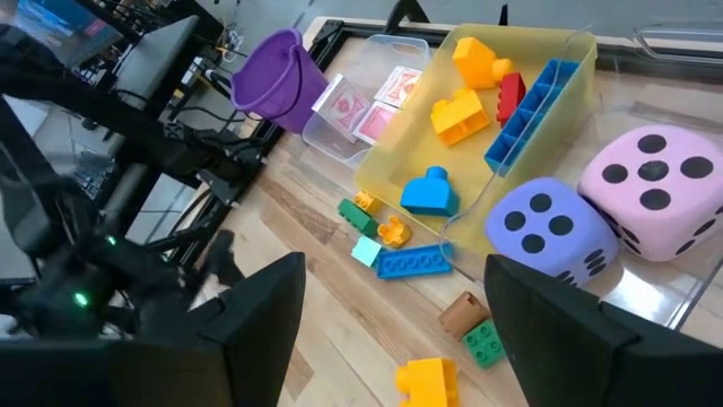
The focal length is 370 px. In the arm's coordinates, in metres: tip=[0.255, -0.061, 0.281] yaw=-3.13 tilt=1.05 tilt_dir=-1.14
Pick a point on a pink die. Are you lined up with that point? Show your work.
Pink die: pixel (654, 185)
Where the gripper would land if lowered vertically: (572, 373)
Error right in the picture: about 0.097 m
Error up in the picture: about 0.108 m
Picture right, in the arm's axes = (cos(yaw), sin(yaw)) = (cos(-3.13), sin(-3.13)) = (-1.000, -0.012)
Picture up, in the arm's axes = (-sin(yaw), cos(yaw)) = (0.012, -1.000)
Move = error right * picture right + error up * picture up = 0.097 * (-1.000, -0.012) + 0.108 * (0.012, -1.000) = (-0.096, -0.109) m
Goal = tip + move = (0.255, -0.061) + (-0.096, -0.109) = (0.159, -0.170) m
Distance to move = sqrt((-0.096)^2 + (-0.109)^2) = 0.145 m
Lined up (within 0.02 m)? 0.145 >= 0.02, so no
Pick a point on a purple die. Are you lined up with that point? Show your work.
Purple die: pixel (551, 231)
Where the gripper would land if lowered vertically: (572, 373)
Error right in the picture: about 0.024 m, ignoring height (the point only appears left of the landing spot because of the viewpoint)
Error up in the picture: about 0.094 m
Picture right, in the arm's axes = (cos(yaw), sin(yaw)) = (cos(-3.13), sin(-3.13)) = (-1.000, -0.012)
Picture up, in the arm's axes = (-sin(yaw), cos(yaw)) = (0.012, -1.000)
Move = error right * picture right + error up * picture up = 0.024 * (-1.000, -0.012) + 0.094 * (0.012, -1.000) = (-0.023, -0.094) m
Goal = tip + move = (0.255, -0.061) + (-0.023, -0.094) = (0.232, -0.155) m
Distance to move = sqrt((-0.023)^2 + (-0.094)^2) = 0.097 m
Lined up (within 0.02 m)? 0.097 >= 0.02, so no
